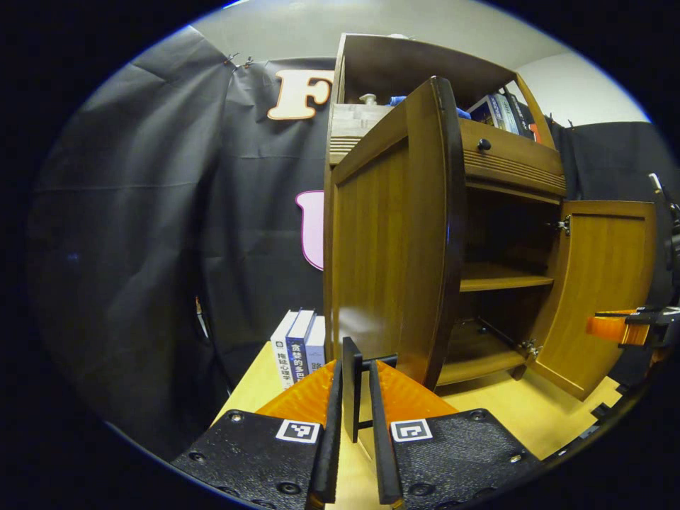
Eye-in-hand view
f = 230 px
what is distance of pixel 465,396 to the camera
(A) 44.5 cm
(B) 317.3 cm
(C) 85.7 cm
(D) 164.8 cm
A
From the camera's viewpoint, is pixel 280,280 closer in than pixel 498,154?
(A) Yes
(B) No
B
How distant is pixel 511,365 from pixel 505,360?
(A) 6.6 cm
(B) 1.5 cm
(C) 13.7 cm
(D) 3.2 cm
D
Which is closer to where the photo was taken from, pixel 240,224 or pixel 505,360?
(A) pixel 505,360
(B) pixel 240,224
A
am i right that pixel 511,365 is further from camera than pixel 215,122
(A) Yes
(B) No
B
